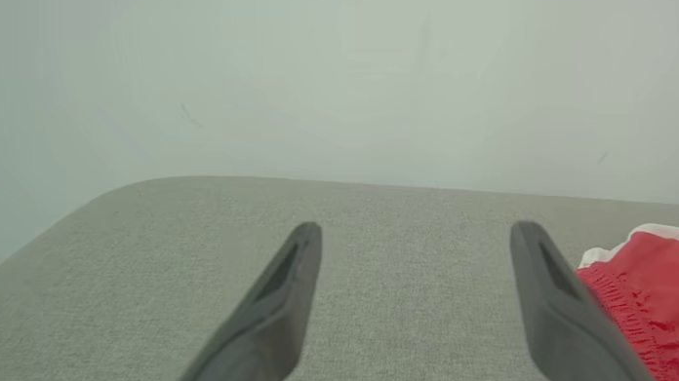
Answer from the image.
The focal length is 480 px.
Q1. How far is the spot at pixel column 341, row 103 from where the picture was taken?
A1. 0.661 m

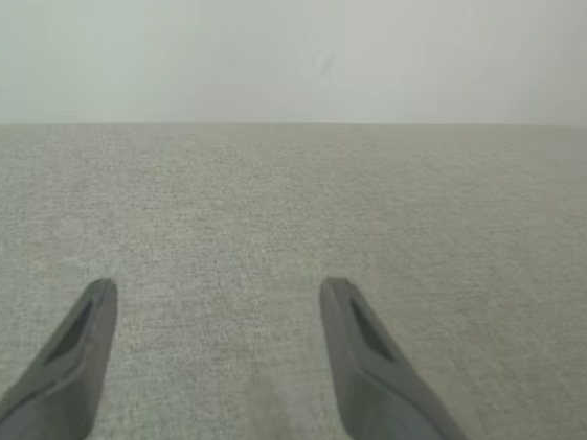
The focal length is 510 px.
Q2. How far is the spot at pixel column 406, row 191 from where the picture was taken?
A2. 0.260 m

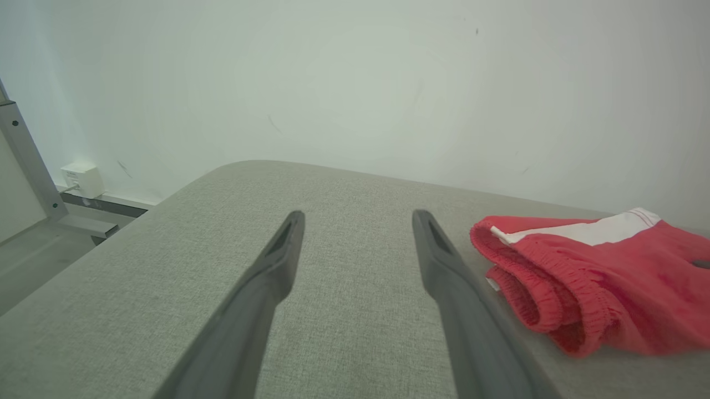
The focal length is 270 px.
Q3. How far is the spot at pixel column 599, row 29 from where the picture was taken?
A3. 0.451 m

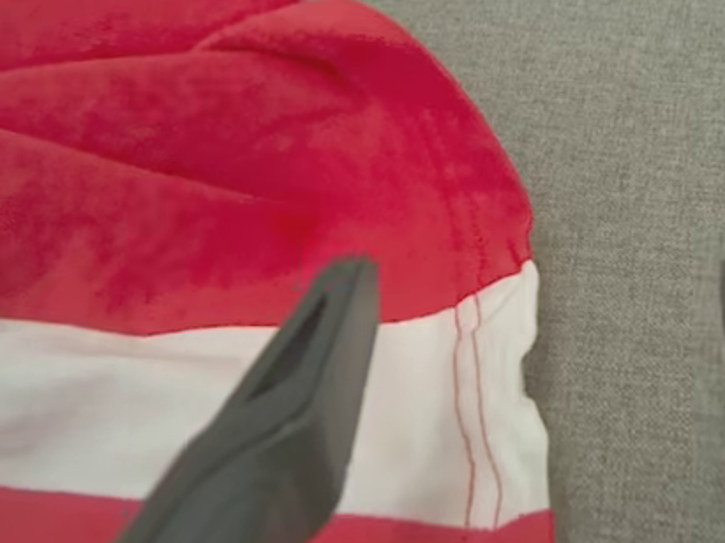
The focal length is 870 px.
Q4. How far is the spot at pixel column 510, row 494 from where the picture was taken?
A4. 0.134 m

